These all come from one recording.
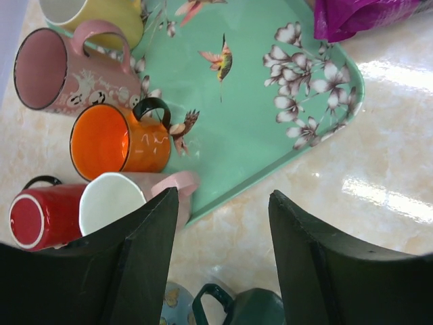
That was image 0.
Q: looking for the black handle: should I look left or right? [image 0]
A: Left
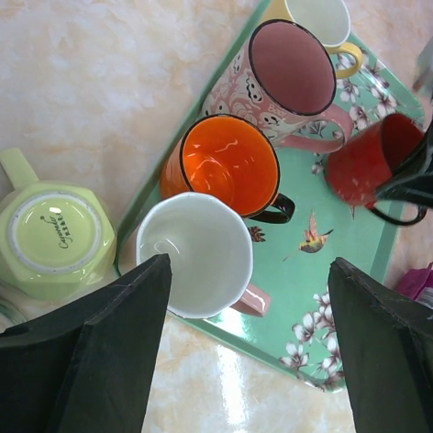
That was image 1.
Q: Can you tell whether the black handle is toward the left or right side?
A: Right
